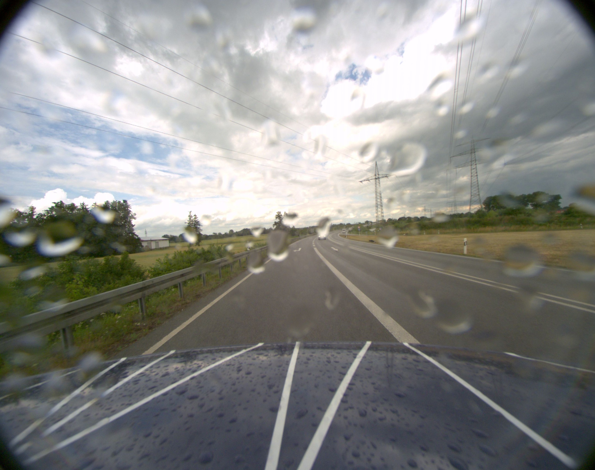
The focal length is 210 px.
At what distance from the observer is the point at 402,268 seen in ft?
31.0

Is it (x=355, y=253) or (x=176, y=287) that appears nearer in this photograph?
(x=176, y=287)

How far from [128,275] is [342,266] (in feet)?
29.2

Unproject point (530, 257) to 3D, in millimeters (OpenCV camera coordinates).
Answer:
(12732, 1088, 11497)

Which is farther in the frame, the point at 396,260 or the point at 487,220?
the point at 487,220

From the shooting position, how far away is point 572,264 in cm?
932

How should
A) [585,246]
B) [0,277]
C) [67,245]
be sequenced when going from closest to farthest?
[585,246], [0,277], [67,245]

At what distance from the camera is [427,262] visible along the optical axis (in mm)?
10923

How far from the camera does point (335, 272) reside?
8761 mm

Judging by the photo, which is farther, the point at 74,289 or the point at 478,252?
the point at 478,252

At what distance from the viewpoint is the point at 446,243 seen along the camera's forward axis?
2261 centimetres

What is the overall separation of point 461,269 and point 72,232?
11605 centimetres

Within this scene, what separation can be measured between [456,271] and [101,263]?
13.4 metres

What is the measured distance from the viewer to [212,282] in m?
8.08

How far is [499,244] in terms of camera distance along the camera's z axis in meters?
19.2

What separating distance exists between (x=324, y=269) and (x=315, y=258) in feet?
14.7

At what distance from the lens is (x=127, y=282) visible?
731cm

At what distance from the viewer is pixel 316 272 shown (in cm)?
917

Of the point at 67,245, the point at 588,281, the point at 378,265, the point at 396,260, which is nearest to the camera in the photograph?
the point at 588,281

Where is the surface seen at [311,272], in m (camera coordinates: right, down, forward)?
(0.57, 1.52, 9.01)

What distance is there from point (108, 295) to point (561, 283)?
1310cm

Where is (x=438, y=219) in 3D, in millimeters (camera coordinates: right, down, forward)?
(47525, -6027, 71203)

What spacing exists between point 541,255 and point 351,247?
556 inches
